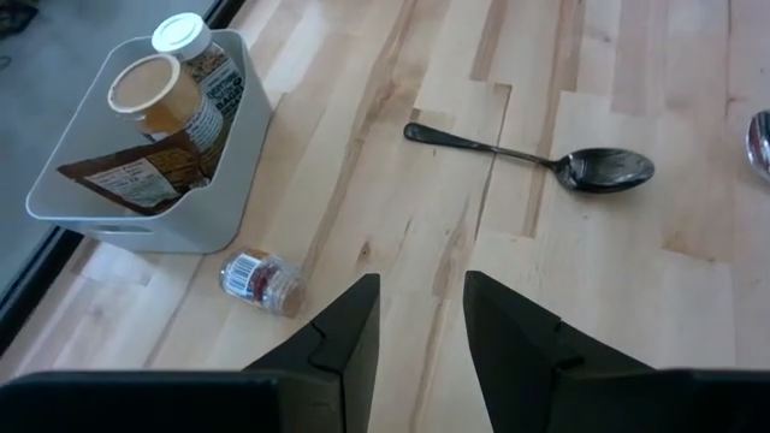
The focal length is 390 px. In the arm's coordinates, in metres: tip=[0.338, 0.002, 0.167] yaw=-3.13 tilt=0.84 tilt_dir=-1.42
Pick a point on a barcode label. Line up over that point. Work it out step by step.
Barcode label: at (247, 264)
Going straight down, the gripper lands at: (444, 367)
Offset right in the image ≈ -0.138 m
Offset up in the image ≈ 0.070 m
Image right, in the arm's axes = (cos(yaw), sin(yaw)) = (cos(-3.13), sin(-3.13)) = (-1.000, -0.012)
Image up, in the arm's axes = (-sin(yaw), cos(yaw)) = (0.012, -1.000)
Move = offset right × image right + offset up × image up = -0.138 × (-1.000, -0.012) + 0.070 × (0.012, -1.000) = (0.139, -0.068) m
New position = tip + move = (0.338, 0.002) + (0.139, -0.068) = (0.477, -0.066) m
Length of the move = √(0.139² + (-0.068)²) = 0.155 m
Already lined up (within 0.02 m)? 0.155 ≥ 0.02, so no
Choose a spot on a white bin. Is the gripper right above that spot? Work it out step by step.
White bin: at (196, 227)
Going straight down, the gripper lands at: (444, 367)
Offset right in the image ≈ -0.184 m
Offset up in the image ≈ 0.100 m
Image right, in the arm's axes = (cos(yaw), sin(yaw)) = (cos(-3.13), sin(-3.13)) = (-1.000, -0.012)
Image up, in the arm's axes = (-sin(yaw), cos(yaw)) = (0.012, -1.000)
Move = offset right × image right + offset up × image up = -0.184 × (-1.000, -0.012) + 0.100 × (0.012, -1.000) = (0.185, -0.098) m
New position = tip + move = (0.338, 0.002) + (0.185, -0.098) = (0.523, -0.096) m
Length of the move = √(0.185² + (-0.098)²) = 0.209 m
Lined up (within 0.02 m)? 0.209 ≥ 0.02, so no
